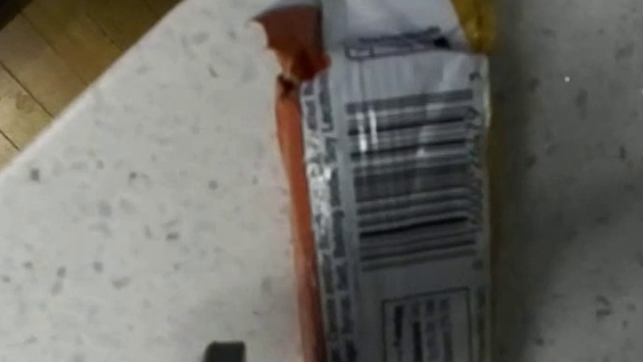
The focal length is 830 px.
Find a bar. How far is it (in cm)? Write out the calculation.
Position in the image: (409, 274)
Opposite edges: (295, 263), (491, 239)
Size in pixels = √((491 - 295)² + (263 - 239)²) = 197 px
Real size ≈ 3.8 cm
Distance = focal length × real size / size in pixels = 830 × 3.8 / 197 = 16.0 cm
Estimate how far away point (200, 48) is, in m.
0.169
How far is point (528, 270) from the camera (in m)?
0.189
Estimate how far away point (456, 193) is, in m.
0.157
